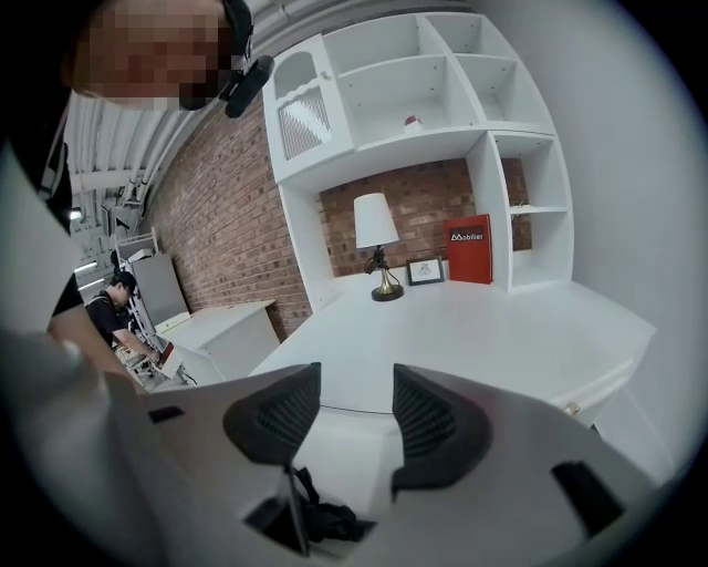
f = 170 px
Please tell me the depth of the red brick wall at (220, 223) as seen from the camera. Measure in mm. 1065 millimeters
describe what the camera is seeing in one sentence A fisheye view past a dark two-jaw gripper shows a white desk with a shelf hutch against a brick wall, with a person leaning over another white piece of furniture off to the left.
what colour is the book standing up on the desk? The book is red.
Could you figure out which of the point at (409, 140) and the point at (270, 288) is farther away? the point at (270, 288)
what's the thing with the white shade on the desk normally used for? It's a table lamp, used to light up the desk area.
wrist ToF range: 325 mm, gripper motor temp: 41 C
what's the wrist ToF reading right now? 325 mm
